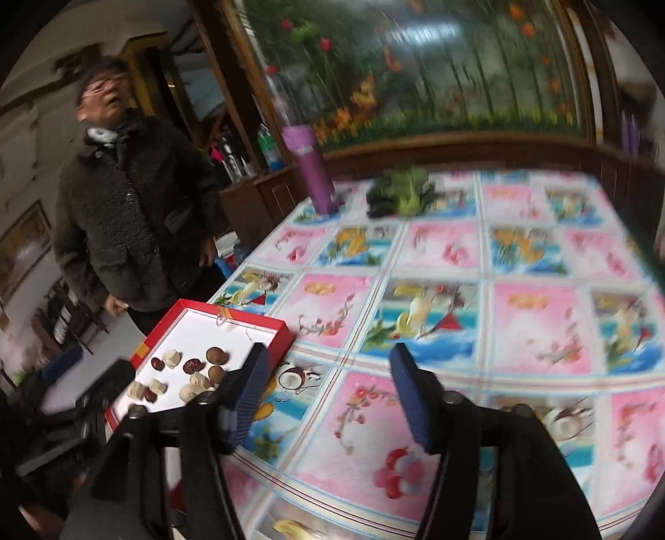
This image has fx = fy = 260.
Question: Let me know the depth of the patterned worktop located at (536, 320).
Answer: It's 8.3 in away.

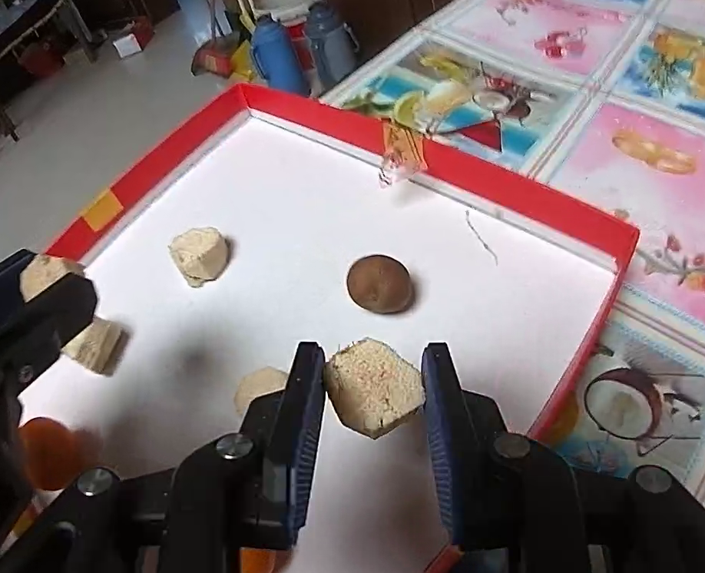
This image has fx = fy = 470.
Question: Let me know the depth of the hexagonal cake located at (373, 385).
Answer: It's 4.5 in away.

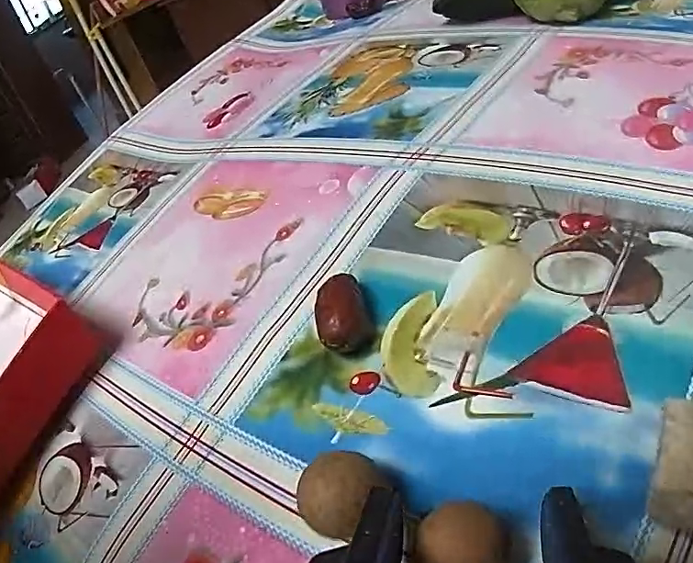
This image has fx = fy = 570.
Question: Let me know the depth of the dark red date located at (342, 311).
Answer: It's 6.7 in away.

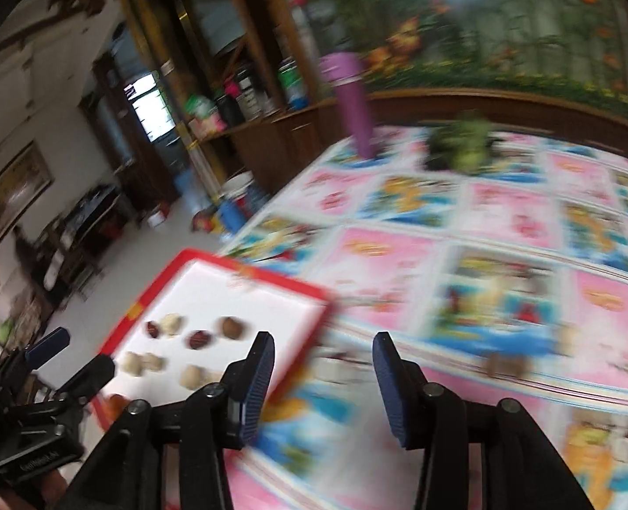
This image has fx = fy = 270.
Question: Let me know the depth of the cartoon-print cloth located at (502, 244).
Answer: It's 9.7 in away.

